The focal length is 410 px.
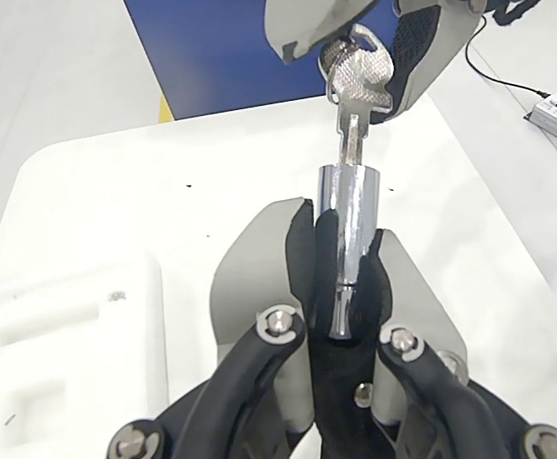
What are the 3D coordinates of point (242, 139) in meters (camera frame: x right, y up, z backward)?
(-0.049, 0.125, -0.581)

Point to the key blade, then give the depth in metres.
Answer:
(351, 145), 0.126 metres

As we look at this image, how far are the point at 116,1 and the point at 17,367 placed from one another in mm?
2577

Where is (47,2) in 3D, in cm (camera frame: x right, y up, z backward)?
(-135.1, 132.8, -252.4)

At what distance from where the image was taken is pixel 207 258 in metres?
0.46

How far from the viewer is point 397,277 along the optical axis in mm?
101

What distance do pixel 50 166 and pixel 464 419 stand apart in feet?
2.14

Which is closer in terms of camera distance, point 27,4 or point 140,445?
point 140,445

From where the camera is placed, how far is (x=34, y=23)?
2.36 meters

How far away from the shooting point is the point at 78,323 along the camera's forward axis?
403 millimetres

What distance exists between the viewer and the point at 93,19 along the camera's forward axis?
2302 millimetres

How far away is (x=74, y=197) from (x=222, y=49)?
297 mm

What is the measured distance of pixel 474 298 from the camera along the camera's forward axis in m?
0.38

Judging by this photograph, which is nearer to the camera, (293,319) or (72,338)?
(293,319)

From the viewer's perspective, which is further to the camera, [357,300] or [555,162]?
[555,162]

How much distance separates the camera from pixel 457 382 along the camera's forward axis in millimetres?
75

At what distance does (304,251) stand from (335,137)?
0.47 metres

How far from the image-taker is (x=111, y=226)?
0.52 metres
